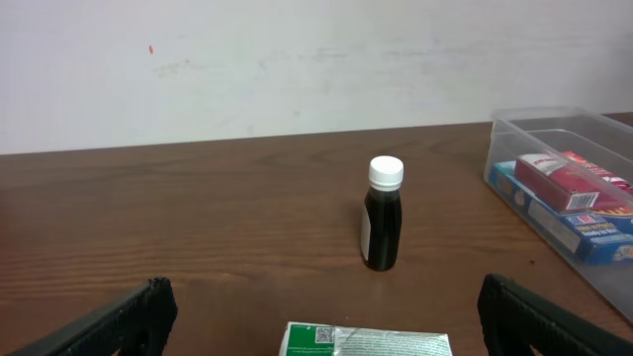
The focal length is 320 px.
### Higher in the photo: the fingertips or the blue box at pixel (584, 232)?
The blue box at pixel (584, 232).

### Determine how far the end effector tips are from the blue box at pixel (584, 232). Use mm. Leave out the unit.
325

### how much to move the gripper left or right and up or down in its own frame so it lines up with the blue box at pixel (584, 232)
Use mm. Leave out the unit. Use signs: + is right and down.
251, 106

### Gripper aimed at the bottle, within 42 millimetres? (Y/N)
N.

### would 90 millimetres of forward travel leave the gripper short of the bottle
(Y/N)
Y.

